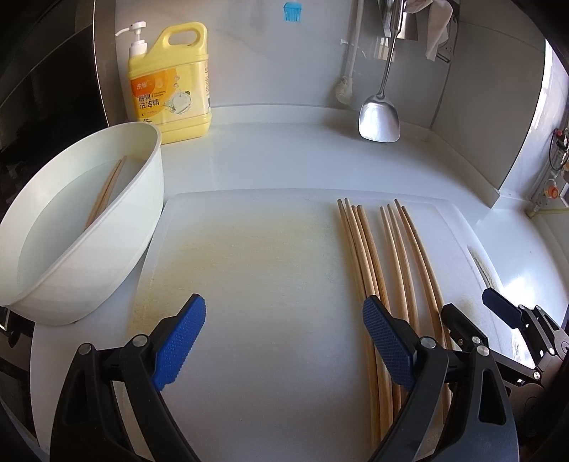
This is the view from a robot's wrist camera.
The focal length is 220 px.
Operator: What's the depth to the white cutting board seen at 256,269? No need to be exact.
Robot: Approx. 7 in
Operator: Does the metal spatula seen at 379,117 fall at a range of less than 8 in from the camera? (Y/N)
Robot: N
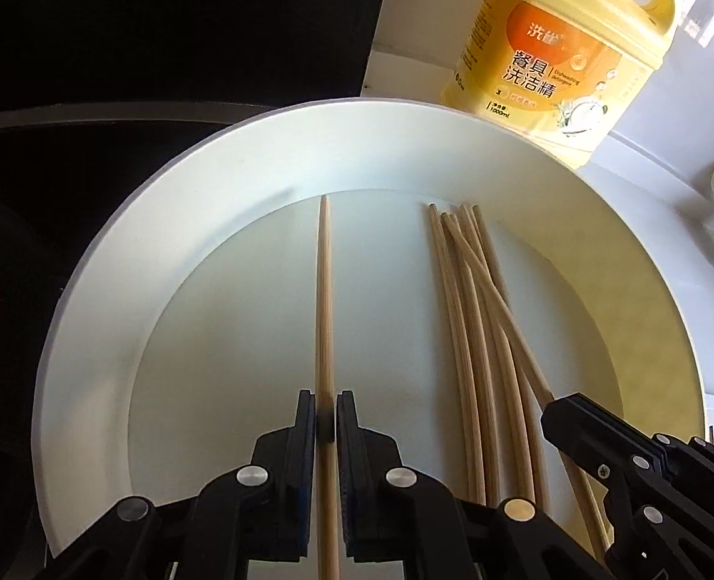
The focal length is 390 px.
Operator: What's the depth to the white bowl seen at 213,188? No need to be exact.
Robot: Approx. 6 in
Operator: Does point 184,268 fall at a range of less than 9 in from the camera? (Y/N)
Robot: Y
